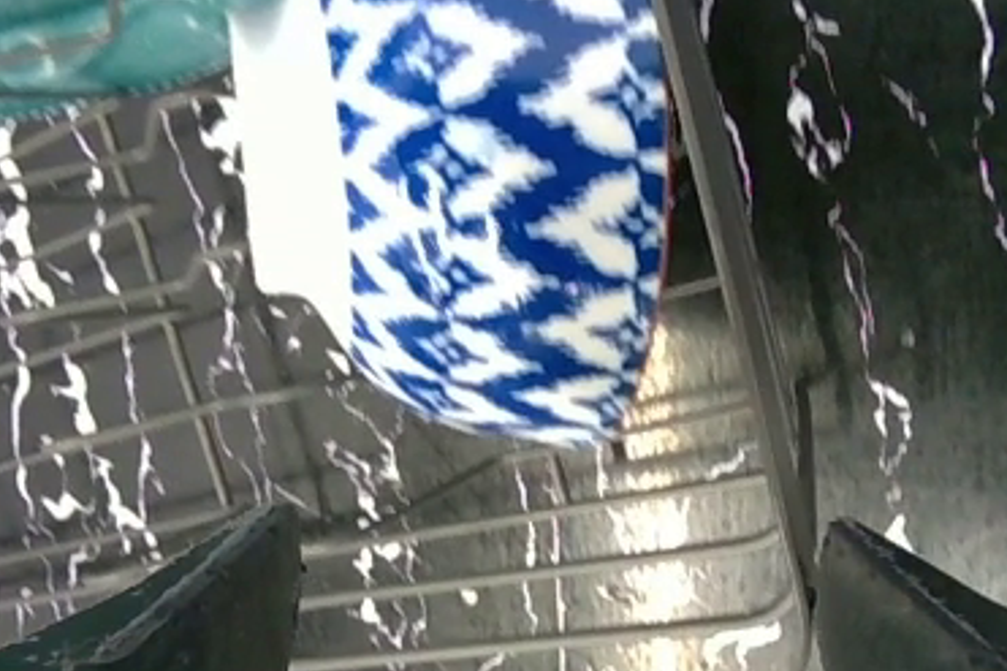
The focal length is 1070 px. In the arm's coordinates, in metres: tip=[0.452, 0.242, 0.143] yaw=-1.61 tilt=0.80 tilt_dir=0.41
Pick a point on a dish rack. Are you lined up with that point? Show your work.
Dish rack: pixel (1, 376)
Where the gripper would land, going straight down: (767, 400)
Offset right in the picture ≈ -0.271 m
Offset up in the picture ≈ -0.007 m (measured parallel to the ground, though from here the point appears above the landing spot)
Picture right, in the arm's axes = (cos(yaw), sin(yaw)) = (cos(-1.61), sin(-1.61)) = (-0.039, -0.999)
Picture up, in the arm's axes = (-sin(yaw), cos(yaw)) = (0.999, -0.039)
Move = offset right · picture right + offset up · picture up = -0.271 · (-0.039, -0.999) + (-0.007) · (0.999, -0.039) = (0.004, 0.271) m
New position = tip + move = (0.452, 0.242) + (0.004, 0.271) = (0.456, 0.513) m
Length of the move = √(0.004² + 0.271²) = 0.271 m
Lined up (within 0.02 m)? 0.271 ≥ 0.02, so no
